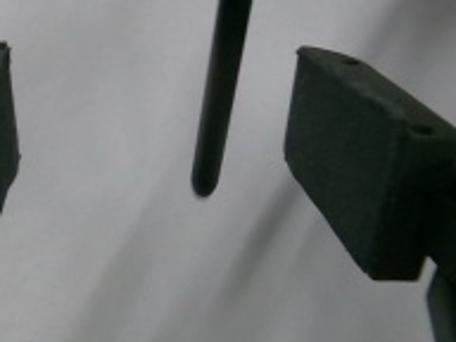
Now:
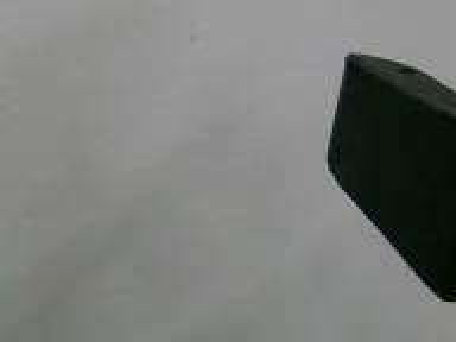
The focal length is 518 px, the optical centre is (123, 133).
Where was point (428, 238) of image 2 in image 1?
on the gripper
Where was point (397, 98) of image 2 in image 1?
on the gripper
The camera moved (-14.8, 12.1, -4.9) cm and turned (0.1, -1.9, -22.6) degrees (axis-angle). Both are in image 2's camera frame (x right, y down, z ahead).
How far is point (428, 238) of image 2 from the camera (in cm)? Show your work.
Same point in image 1: it moves with the camera, so can't triangulate
Depth by eye ≈ 8.4 cm
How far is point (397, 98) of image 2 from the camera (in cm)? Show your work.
Same point in image 1: it moves with the camera, so can't triangulate
Depth by eye ≈ 9.0 cm
